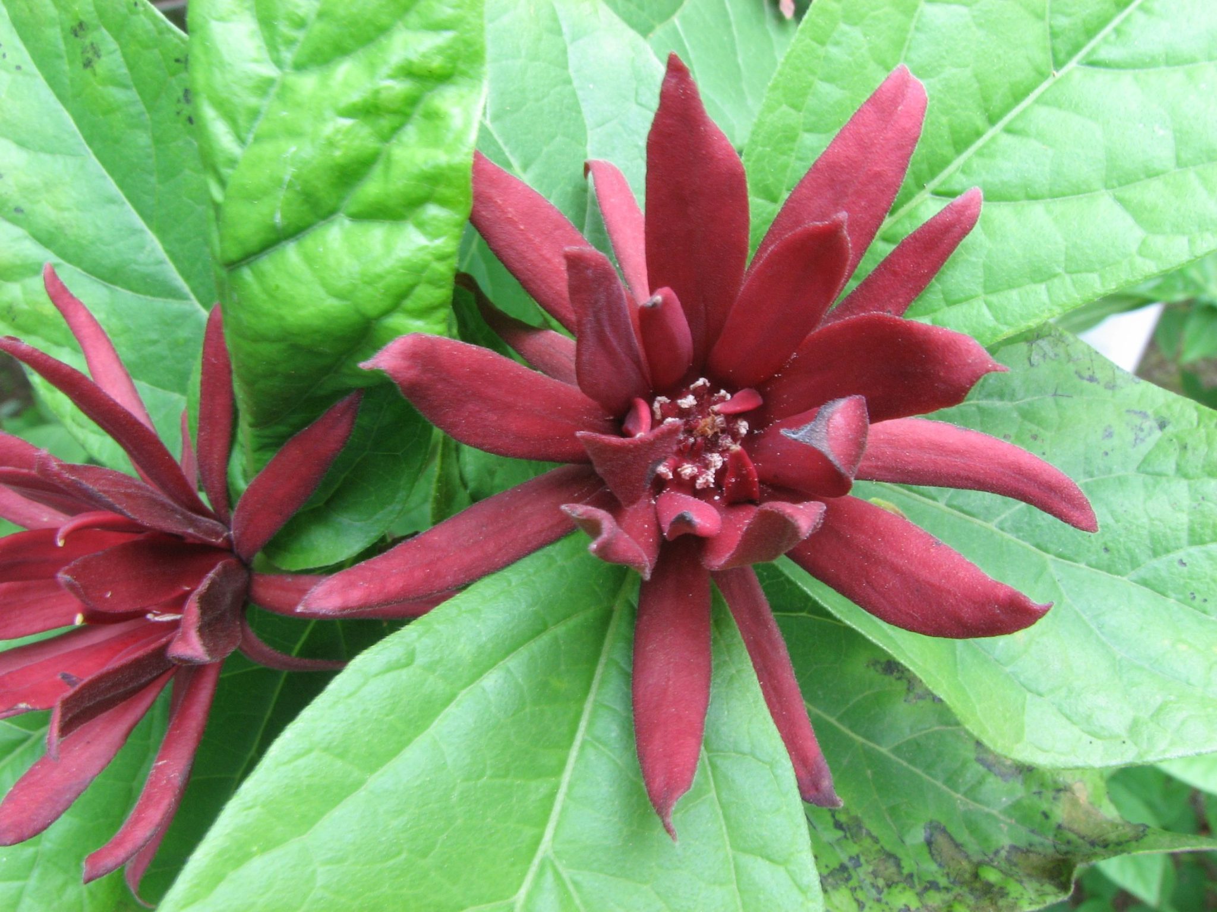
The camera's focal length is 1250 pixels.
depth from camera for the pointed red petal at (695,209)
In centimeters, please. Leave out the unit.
8.9

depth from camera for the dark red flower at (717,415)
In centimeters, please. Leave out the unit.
9.2

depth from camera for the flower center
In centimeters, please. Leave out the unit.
9.1

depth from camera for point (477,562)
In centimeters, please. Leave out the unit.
8.6

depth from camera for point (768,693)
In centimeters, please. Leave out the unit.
9.5

